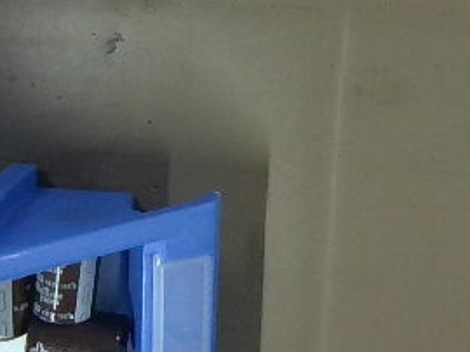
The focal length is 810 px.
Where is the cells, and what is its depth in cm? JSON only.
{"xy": [58, 300], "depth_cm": 39.6}
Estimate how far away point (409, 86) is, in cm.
43.3
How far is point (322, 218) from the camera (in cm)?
44.8
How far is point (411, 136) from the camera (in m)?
0.439
